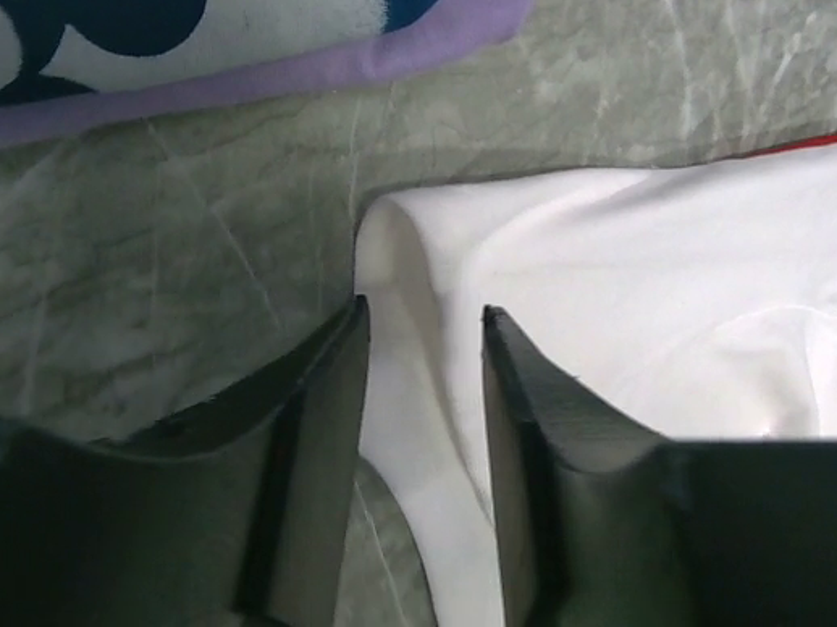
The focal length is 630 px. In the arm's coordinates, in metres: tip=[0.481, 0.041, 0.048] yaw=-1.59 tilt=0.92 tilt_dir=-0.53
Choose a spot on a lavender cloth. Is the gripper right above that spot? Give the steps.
Lavender cloth: at (482, 5)
Spot straight below the gripper: (367, 294)
Gap right in the picture ~ 0.023 m
Gap up in the picture ~ 0.076 m
Picture right, in the arm's axes = (cos(yaw), sin(yaw)) = (cos(-1.59), sin(-1.59)) = (-0.019, -1.000)
Picture up, in the arm's axes = (-sin(yaw), cos(yaw)) = (1.000, -0.019)
Move = gap right * picture right + gap up * picture up = 0.023 * (-0.019, -1.000) + 0.076 * (1.000, -0.019) = (0.076, -0.024) m
New position = tip + move = (0.481, 0.041) + (0.076, -0.024) = (0.557, 0.017) m
Length of the move = sqrt(0.076**2 + (-0.024)**2) = 0.080 m
Lined up (within 0.02 m)? 0.080 >= 0.02, so no
